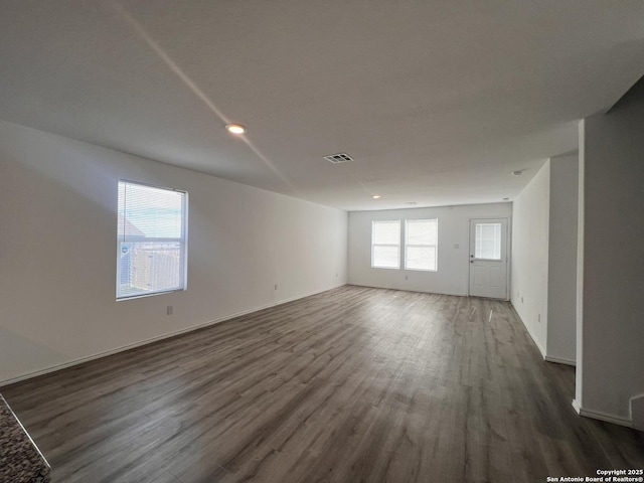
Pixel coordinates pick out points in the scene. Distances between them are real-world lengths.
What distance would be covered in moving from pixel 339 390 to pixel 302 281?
4283mm

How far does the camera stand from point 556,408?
233 cm

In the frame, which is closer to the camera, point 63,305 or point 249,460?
point 249,460

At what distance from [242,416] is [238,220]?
3.39 metres

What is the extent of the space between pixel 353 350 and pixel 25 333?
3381 mm

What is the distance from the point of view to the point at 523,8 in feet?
4.09

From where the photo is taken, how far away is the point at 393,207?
7742mm

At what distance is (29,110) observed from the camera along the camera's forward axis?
90.0 inches

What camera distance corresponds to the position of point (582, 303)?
2260mm

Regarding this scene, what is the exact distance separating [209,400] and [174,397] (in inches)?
12.6

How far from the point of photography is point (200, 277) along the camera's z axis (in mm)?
4281

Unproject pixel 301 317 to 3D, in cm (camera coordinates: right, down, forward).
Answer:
(-37, 138, 499)

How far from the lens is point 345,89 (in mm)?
1890

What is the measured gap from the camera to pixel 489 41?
1.45m

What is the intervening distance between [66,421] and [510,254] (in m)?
7.87

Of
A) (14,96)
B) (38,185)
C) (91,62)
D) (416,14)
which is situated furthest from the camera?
(38,185)

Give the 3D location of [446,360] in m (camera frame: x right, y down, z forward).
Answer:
(1.45, 1.39, 3.21)

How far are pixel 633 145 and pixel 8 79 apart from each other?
459 cm

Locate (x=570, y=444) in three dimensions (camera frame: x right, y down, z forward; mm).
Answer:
(1719, 1405, 1903)

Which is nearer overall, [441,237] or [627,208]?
[627,208]

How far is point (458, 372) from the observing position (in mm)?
2928

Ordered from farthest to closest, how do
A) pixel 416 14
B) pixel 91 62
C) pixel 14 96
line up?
pixel 14 96
pixel 91 62
pixel 416 14

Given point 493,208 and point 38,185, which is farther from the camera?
point 493,208
